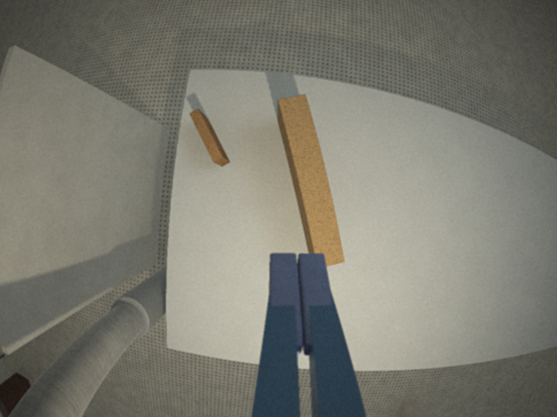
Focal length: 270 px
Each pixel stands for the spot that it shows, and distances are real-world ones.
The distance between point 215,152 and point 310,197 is 153 millimeters.
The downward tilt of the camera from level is 87 degrees.
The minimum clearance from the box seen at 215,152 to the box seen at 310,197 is 93 millimeters.
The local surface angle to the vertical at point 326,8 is 90 degrees.
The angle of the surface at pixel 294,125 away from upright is 90 degrees.
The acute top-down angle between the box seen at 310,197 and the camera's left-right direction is 77 degrees.
